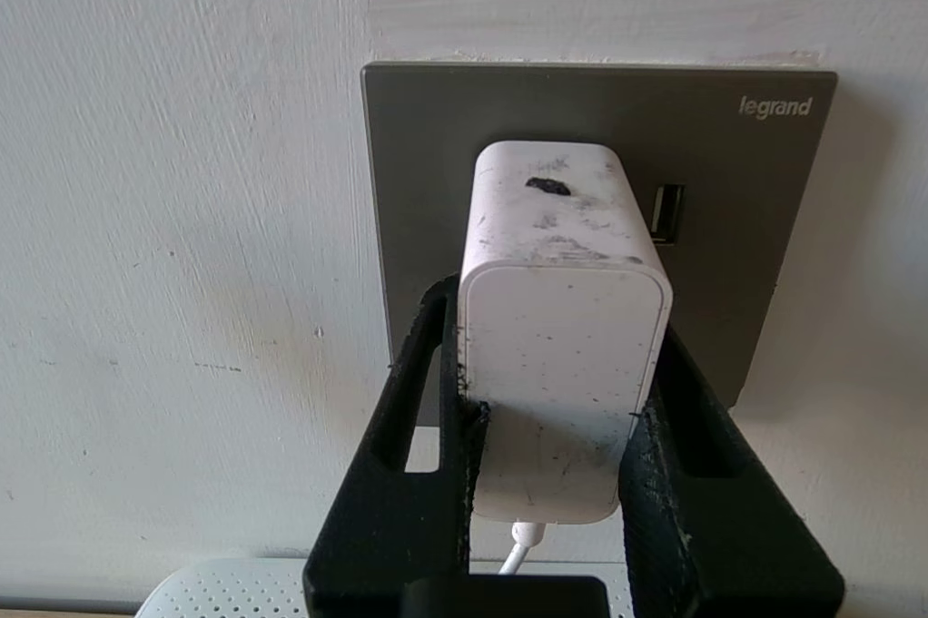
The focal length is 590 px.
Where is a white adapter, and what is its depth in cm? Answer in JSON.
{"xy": [567, 292], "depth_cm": 8.5}
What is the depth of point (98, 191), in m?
0.15
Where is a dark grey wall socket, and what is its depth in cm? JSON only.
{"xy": [712, 131], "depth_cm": 12.0}
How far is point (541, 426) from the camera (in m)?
0.10
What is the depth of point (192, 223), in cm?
15.1
